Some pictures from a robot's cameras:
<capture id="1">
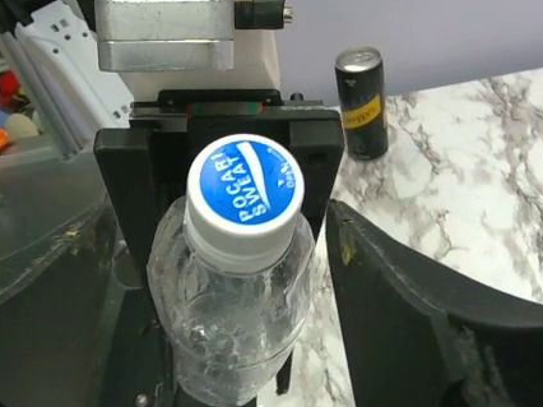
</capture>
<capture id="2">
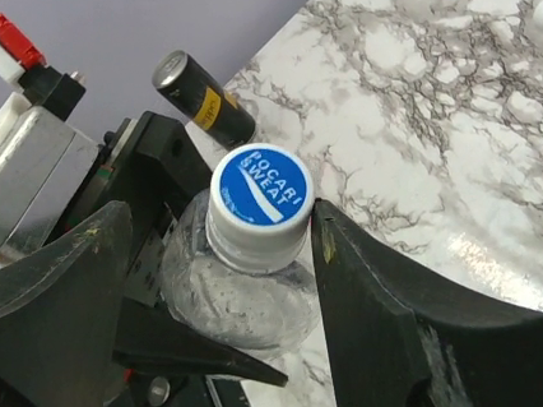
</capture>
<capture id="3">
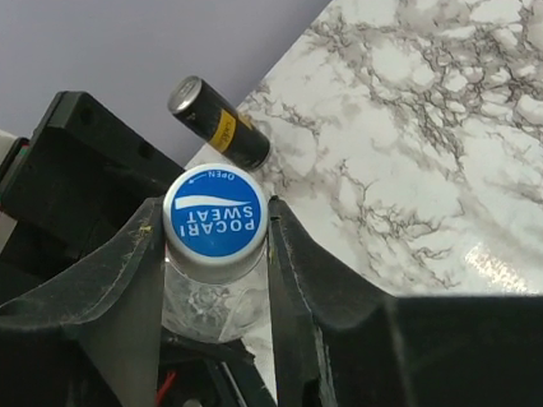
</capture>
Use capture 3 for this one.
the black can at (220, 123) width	5.0 cm
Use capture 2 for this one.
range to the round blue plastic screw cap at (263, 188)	14.2 cm
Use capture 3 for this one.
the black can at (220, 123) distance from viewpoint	60.5 cm
